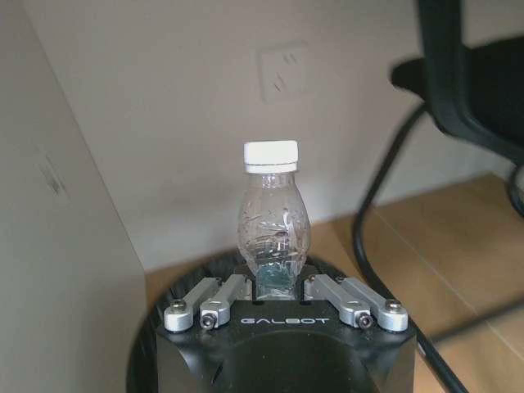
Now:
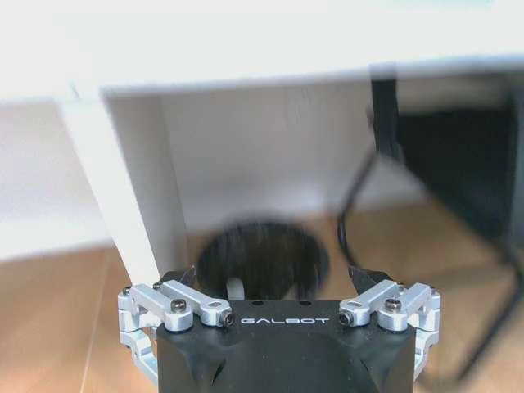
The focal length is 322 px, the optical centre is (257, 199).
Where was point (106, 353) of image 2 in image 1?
out of view
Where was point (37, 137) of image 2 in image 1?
out of view
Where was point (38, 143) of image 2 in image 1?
out of view
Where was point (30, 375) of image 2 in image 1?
out of view
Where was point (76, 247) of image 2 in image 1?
out of view
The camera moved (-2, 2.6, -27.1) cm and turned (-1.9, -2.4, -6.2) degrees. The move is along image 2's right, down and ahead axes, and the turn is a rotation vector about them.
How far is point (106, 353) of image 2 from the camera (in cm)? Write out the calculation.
Match in image 1: out of view, so can't triangulate
Estimated depth ≈ 72.9 cm
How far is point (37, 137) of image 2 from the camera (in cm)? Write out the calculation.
Match in image 1: out of view, so can't triangulate
Estimated depth ≈ 75.9 cm
